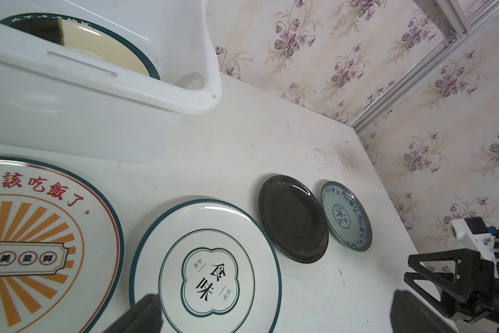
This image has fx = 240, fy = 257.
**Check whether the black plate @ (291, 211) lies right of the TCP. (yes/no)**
Yes.

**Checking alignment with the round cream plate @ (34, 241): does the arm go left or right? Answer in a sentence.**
The round cream plate @ (34, 241) is positioned to the gripper's left.

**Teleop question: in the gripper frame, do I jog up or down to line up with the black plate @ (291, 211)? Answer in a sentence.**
For pointing at the black plate @ (291, 211), the required vertical shift in the gripper's frame is down.

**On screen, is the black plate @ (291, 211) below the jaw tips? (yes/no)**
No.

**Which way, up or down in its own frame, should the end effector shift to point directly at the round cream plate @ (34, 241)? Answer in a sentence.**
To aim directly at the round cream plate @ (34, 241), the end effector must shift, in its own frame, down.

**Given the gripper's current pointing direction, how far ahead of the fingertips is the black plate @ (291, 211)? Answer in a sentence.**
The fingertips would draw level with the black plate @ (291, 211) after a forward move of 0.287 meters.

